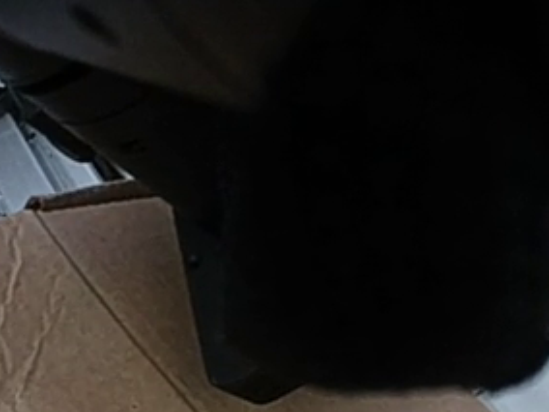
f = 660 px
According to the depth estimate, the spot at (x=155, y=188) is 4.7 inches from the camera.
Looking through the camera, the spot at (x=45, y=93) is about 3.8 inches away.
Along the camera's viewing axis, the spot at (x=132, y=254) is 6.2 inches out.
